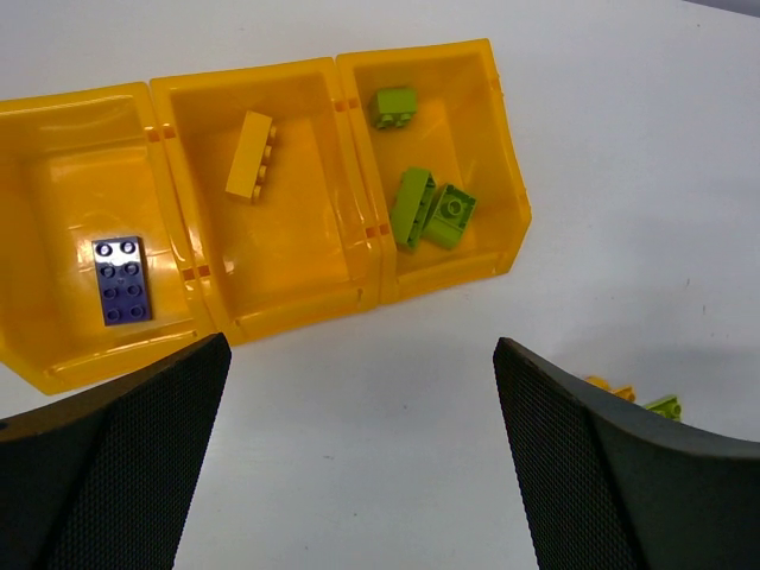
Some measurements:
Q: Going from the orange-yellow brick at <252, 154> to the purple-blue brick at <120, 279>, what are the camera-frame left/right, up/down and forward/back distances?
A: Left 9.6 cm, down 9.2 cm and back 0.3 cm
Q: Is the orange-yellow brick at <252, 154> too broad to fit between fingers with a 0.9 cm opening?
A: Yes
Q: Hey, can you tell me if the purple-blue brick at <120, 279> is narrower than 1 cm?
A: No
